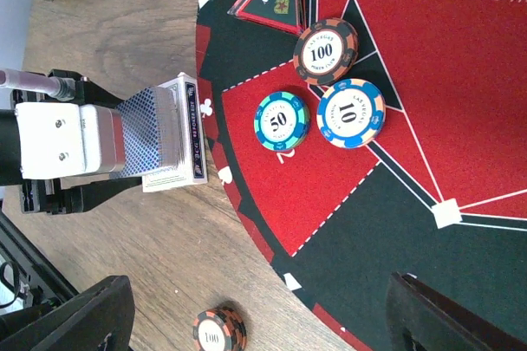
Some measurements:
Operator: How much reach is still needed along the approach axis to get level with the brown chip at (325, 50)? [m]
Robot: around 0.146 meters
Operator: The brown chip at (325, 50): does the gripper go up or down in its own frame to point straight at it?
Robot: up
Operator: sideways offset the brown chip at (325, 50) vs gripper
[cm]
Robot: 4.1 centimeters right
